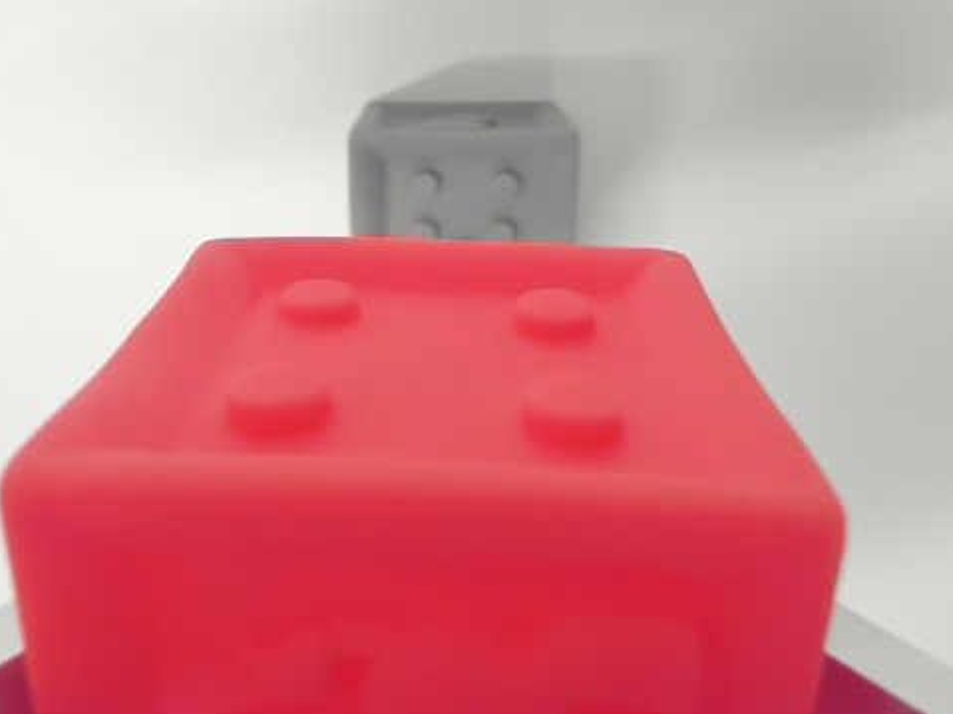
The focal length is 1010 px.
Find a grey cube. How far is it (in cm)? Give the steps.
Pixel: (440, 168)
Opposite edges: (350, 168), (577, 171)
Span in the image = √((577 − 350)² + (171 − 168)²) = 227 px
True span ≈ 5.4 cm
Distance = focal length × true span ÷ span in the image = 1010 × 5.4 ÷ 227 = 24.0 cm
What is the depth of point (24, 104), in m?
0.291
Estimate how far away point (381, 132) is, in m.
0.240
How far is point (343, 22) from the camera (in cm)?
28.4
